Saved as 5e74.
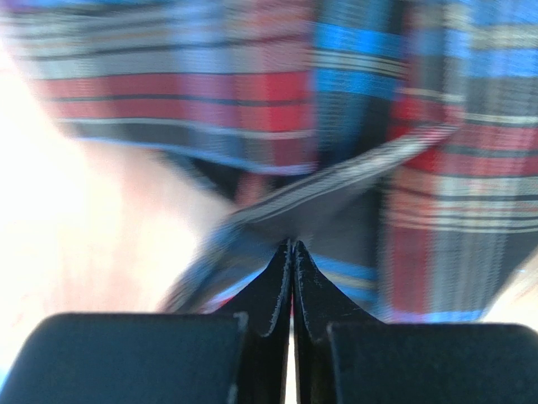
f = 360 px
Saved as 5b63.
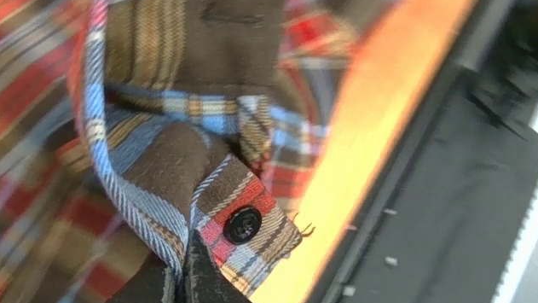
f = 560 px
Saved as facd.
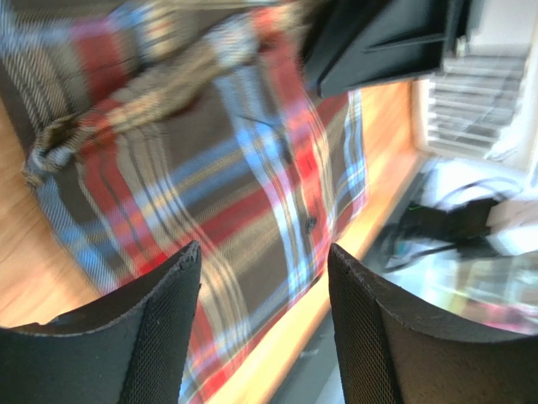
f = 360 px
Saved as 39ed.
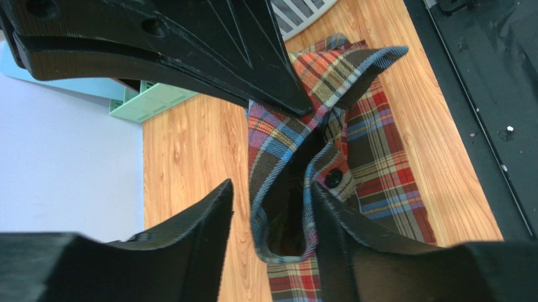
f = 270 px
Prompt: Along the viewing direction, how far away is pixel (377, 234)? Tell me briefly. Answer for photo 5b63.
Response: I'd say 17.1 inches.

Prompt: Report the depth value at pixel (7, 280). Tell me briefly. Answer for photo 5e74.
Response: 9.6 inches or so.

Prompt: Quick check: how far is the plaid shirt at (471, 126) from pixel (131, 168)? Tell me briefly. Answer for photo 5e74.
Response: Roughly 5.9 inches.

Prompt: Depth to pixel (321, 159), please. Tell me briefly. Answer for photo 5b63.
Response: 16.7 inches.

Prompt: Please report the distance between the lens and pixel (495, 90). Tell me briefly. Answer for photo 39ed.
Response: Roughly 12.3 inches from the viewpoint.

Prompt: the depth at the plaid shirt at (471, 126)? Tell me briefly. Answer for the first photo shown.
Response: About 4.8 inches.

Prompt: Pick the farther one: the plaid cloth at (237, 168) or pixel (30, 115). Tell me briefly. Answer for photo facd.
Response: It would be the plaid cloth at (237, 168).

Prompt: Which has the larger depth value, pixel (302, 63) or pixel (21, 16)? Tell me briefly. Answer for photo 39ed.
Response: Pixel (302, 63) sits farther back.

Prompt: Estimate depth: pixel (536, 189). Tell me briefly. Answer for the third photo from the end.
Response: Estimated at 20.3 inches.

